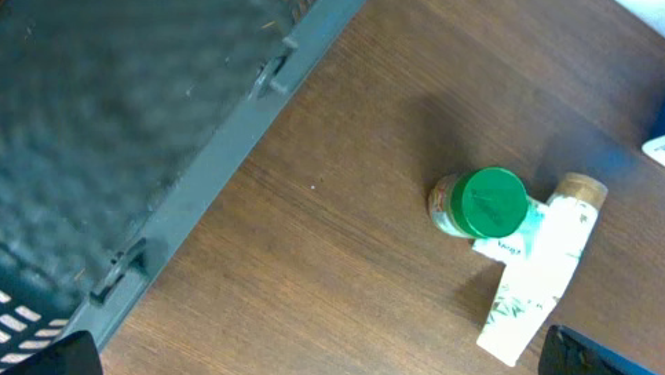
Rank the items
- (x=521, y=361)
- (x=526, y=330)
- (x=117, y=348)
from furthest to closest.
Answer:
(x=521, y=361)
(x=526, y=330)
(x=117, y=348)

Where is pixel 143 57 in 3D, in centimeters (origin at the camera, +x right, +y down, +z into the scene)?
(-18.9, -13.0, 44.5)

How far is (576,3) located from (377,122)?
0.290 meters

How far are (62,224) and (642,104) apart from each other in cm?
66.1

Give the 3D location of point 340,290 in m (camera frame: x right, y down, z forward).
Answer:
(0.008, 0.107, 0.465)

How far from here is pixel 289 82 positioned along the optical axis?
212 millimetres

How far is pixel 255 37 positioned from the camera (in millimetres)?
465

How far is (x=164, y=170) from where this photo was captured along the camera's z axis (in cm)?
44.1

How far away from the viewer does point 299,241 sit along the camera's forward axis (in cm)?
46.1

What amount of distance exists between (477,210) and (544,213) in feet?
0.386

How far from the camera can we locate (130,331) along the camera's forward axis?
42.6 cm

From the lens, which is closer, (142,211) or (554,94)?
(142,211)

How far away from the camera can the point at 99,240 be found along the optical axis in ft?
1.396

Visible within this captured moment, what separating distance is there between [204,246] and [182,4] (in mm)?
246

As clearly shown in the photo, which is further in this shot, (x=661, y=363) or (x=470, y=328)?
(x=661, y=363)

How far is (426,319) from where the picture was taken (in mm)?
479

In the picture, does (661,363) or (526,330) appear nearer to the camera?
(526,330)

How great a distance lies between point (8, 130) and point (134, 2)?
0.174 m

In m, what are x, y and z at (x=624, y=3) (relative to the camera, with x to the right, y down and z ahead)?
(0.354, -0.223, 0.547)

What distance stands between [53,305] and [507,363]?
46.2 centimetres

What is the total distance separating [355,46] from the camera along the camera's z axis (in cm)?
48.7

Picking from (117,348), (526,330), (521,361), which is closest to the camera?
(117,348)

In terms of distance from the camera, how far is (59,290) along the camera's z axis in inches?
16.38
